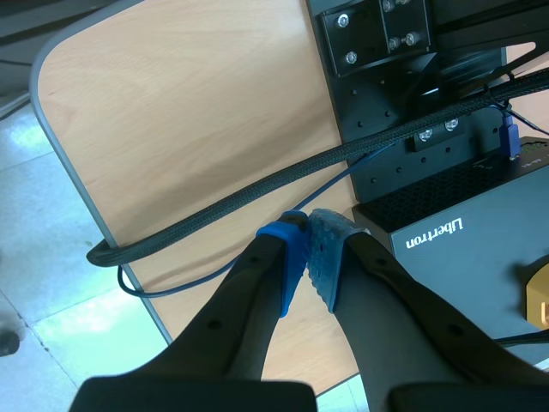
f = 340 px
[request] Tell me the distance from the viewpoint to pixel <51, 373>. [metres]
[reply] Depth: 1.067 metres.
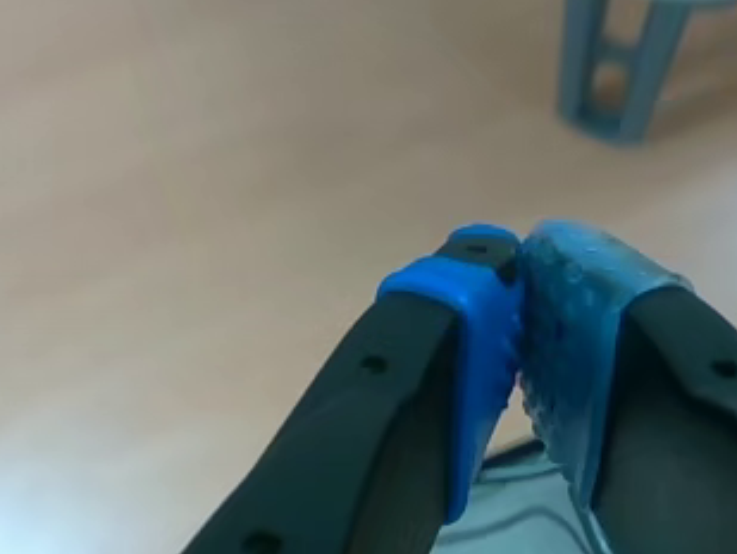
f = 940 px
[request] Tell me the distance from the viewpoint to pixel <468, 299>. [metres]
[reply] Depth: 0.109 metres.
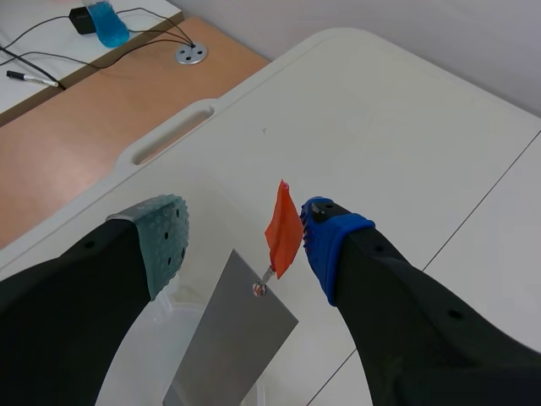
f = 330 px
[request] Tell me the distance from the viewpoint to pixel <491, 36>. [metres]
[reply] Depth: 0.388 metres.
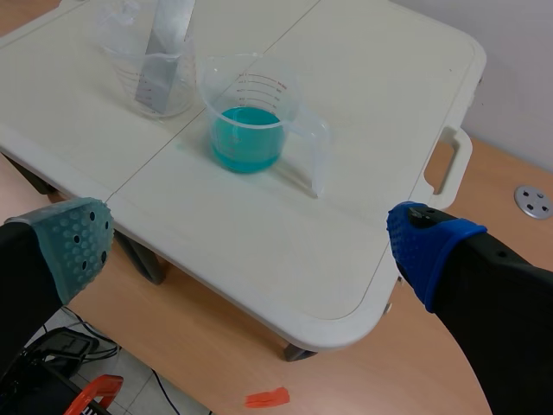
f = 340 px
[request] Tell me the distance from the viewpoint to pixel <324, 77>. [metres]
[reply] Depth: 0.451 metres.
